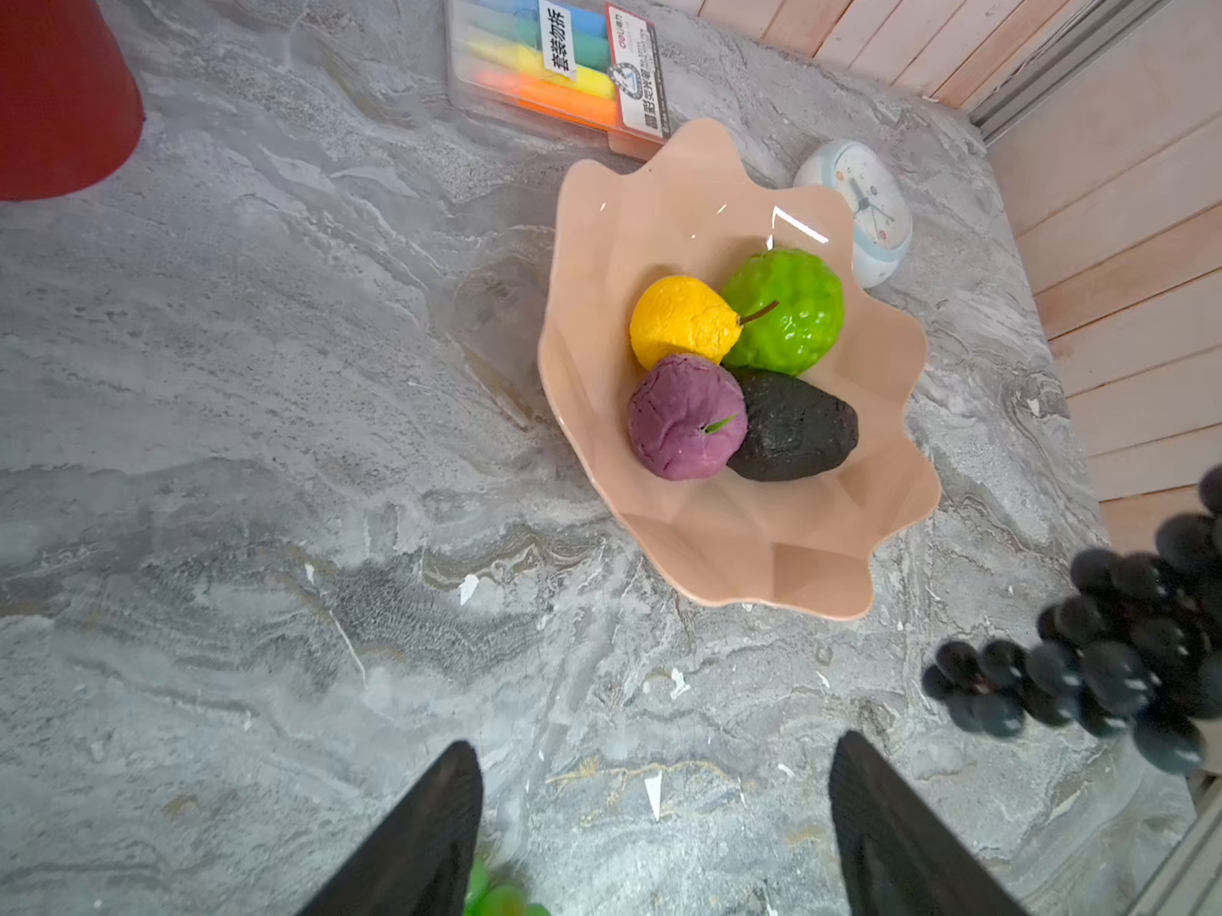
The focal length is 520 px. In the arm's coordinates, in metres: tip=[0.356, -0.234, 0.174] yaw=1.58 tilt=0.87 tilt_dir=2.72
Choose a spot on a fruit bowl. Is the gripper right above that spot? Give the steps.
Fruit bowl: at (779, 543)
Going straight down, the gripper lands at: (488, 696)
Offset right in the picture ≈ 0.147 m
Offset up in the picture ≈ 0.070 m
Picture right, in the arm's axes = (cos(yaw), sin(yaw)) = (cos(1.58), sin(1.58)) = (-0.009, 1.000)
Picture up, in the arm's axes = (-sin(yaw), cos(yaw)) = (-1.000, -0.009)
Move = offset right · picture right + offset up · picture up = 0.147 · (-0.009, 1.000) + 0.070 · (-1.000, -0.009) = (-0.071, 0.146) m
New position = tip + move = (0.356, -0.234) + (-0.071, 0.146) = (0.285, -0.088) m
Distance to move = √((-0.071)² + 0.146²) = 0.162 m
Lined up (within 0.02 m)? 0.162 ≥ 0.02, so no
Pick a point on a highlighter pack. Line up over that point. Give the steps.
Highlighter pack: at (590, 80)
Going straight down, the gripper lands at: (488, 696)
Offset right in the picture ≈ 0.026 m
Offset up in the picture ≈ 0.326 m
Picture right, in the arm's axes = (cos(yaw), sin(yaw)) = (cos(1.58), sin(1.58)) = (-0.009, 1.000)
Picture up, in the arm's axes = (-sin(yaw), cos(yaw)) = (-1.000, -0.009)
Move = offset right · picture right + offset up · picture up = 0.026 · (-0.009, 1.000) + 0.326 · (-1.000, -0.009) = (-0.326, 0.023) m
New position = tip + move = (0.356, -0.234) + (-0.326, 0.023) = (0.030, -0.211) m
Distance to move = √((-0.326)² + 0.023²) = 0.327 m
Lined up before the move (within 0.02 m)? 0.327 ≥ 0.02, so no
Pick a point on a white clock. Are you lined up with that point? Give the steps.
White clock: at (846, 166)
Going straight down, the gripper lands at: (488, 696)
Offset right in the picture ≈ 0.233 m
Offset up in the picture ≈ 0.352 m
Picture right, in the arm's axes = (cos(yaw), sin(yaw)) = (cos(1.58), sin(1.58)) = (-0.009, 1.000)
Picture up, in the arm's axes = (-sin(yaw), cos(yaw)) = (-1.000, -0.009)
Move = offset right · picture right + offset up · picture up = 0.233 · (-0.009, 1.000) + 0.352 · (-1.000, -0.009) = (-0.354, 0.230) m
New position = tip + move = (0.356, -0.234) + (-0.354, 0.230) = (0.002, -0.004) m
Distance to move = √((-0.354)² + 0.230²) = 0.422 m
Lined up (within 0.02 m)? 0.422 ≥ 0.02, so no
